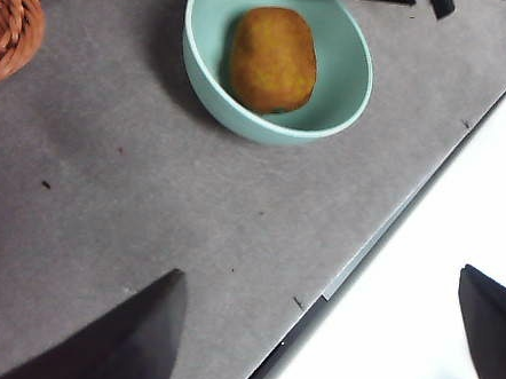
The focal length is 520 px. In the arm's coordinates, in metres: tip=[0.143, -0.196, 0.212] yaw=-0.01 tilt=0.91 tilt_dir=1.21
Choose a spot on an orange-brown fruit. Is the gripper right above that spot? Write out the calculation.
Orange-brown fruit: pixel (273, 57)
Where the gripper would land: (181, 362)
Offset right in the image: about 0.023 m
Offset up in the image: about 0.168 m
Image right, in the arm's axes = (cos(yaw), sin(yaw)) = (cos(-0.01), sin(-0.01)) = (1.000, -0.010)
Image up, in the arm's axes = (-sin(yaw), cos(yaw)) = (0.010, 1.000)
Move = offset right * image right + offset up * image up = 0.023 * (1.000, -0.010) + 0.168 * (0.010, 1.000) = (0.025, 0.168) m
New position = tip + move = (0.143, -0.196) + (0.025, 0.168) = (0.168, -0.028) m
Distance to move = sqrt(0.025^2 + 0.168^2) = 0.170 m
Lined up (within 0.02 m)? 0.170 >= 0.02, so no
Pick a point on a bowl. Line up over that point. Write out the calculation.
Bowl: pixel (339, 76)
Where the gripper would land: (181, 362)
Offset right in the image: about 0.075 m
Offset up in the image: about 0.180 m
Image right, in the arm's axes = (cos(yaw), sin(yaw)) = (cos(-0.01), sin(-0.01)) = (1.000, -0.010)
Image up, in the arm's axes = (-sin(yaw), cos(yaw)) = (0.010, 1.000)
Move = offset right * image right + offset up * image up = 0.075 * (1.000, -0.010) + 0.180 * (0.010, 1.000) = (0.077, 0.179) m
New position = tip + move = (0.143, -0.196) + (0.077, 0.179) = (0.220, -0.017) m
Distance to move = sqrt(0.077^2 + 0.179^2) = 0.195 m
Lined up before moving (within 0.02 m)? 0.195 >= 0.02, so no
